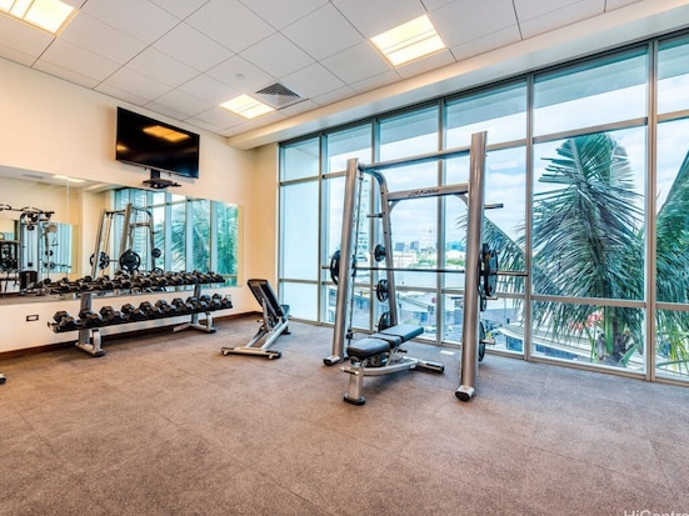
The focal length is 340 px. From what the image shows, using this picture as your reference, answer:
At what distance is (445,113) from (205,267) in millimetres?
4762

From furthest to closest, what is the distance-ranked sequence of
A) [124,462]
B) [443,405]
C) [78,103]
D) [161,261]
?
[161,261] → [78,103] → [443,405] → [124,462]

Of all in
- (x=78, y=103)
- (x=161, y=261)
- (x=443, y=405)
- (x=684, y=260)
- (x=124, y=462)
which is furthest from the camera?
(x=161, y=261)

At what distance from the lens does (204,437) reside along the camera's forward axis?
2.27m

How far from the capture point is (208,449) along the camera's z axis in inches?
84.3

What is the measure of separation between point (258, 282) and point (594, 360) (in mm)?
4088

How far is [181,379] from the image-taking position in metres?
3.36

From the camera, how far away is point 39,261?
4190 mm

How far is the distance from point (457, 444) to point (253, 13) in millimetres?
4045

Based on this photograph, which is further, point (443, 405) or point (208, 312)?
point (208, 312)

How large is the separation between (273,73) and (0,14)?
267cm

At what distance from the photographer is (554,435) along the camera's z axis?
2.50 meters

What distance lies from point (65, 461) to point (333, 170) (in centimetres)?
521

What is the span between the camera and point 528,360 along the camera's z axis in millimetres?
4284

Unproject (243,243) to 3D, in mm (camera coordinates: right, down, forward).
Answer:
(-2095, -310, 6905)

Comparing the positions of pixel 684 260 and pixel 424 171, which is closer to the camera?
pixel 684 260

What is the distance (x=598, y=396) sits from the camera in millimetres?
3231

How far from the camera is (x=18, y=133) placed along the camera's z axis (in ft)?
12.8

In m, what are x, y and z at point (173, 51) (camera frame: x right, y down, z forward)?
(-1.97, -2.36, 3.79)

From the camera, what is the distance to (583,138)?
410 cm

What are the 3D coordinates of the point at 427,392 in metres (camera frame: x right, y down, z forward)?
(0.75, 1.25, 3.21)

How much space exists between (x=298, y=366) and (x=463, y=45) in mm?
4026
